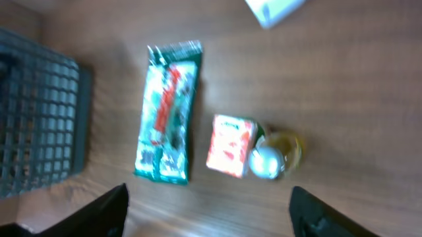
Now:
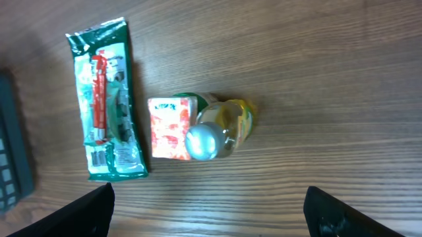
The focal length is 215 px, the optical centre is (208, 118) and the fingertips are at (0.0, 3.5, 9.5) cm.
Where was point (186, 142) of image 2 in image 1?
[251, 159]
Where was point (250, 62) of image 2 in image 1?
[309, 103]
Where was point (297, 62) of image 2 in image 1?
[354, 112]
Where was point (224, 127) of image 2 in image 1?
[284, 154]
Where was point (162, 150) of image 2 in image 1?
[217, 162]
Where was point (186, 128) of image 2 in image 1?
[244, 148]
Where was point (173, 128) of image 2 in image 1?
[232, 145]
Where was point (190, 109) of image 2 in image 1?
[251, 132]
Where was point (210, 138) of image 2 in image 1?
[273, 160]
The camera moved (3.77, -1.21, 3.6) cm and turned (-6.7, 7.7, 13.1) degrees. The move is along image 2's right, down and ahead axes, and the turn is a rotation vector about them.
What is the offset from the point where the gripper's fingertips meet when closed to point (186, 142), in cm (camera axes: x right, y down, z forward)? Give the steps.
Same point in image 1: (251, 159)
Lens distortion: small
Corrected for the turn = (251, 159) rotated by (6.7, -7.7, -13.1) degrees = (226, 126)
Shift in x = 226 - 186 = 40 px
Pixels from centre = 226 - 208 = 18 px
Depth = (focal length * move right - pixels from centre * move ahead) / shift = (215 * 3.77 - 18 * 3.6) / 40 = (810.55 - 64.8) / 40 = 745.75 / 40 = 18.6 cm
Right of the camera = (x - centre x) * depth / focal length = (186 - 208) * 18.6 / 215 = -1.9 cm
Down from the camera = (y - centre y) * depth / focal length = (142 - 118) * 18.6 / 215 = 2.1 cm
Offset = (right, down, depth) - fingertips = (-1.9, 2.1, 18.6) - (0.0, 3.5, 9.5) = (-1.9, -1.4, 9.1) cm
Between the fingers? no
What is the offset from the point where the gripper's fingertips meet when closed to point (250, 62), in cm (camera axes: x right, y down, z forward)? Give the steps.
Same point in image 1: (309, 103)
Lens distortion: small
Corrected for the turn = (309, 103) rotated by (6.7, -7.7, -13.1) degrees = (269, 60)
Shift in x = 269 - 250 = 19 px
Pixels from centre = 269 - 208 = 61 px
Depth = (focal length * move right - pixels from centre * move ahead) / shift = (215 * 3.77 - 61 * 3.6) / 19 = (810.55 - 219.6) / 19 = 590.95 / 19 = 31.1 cm
Right of the camera = (x - centre x) * depth / focal length = (250 - 208) * 31.1 / 215 = 6.1 cm
Down from the camera = (y - centre y) * depth / focal length = (62 - 118) * 31.1 / 215 = -8.1 cm
Offset = (right, down, depth) - fingertips = (6.1, -8.1, 31.1) - (0.0, 3.5, 9.5) = (6.1, -11.6, 21.6) cm
Between the fingers? no
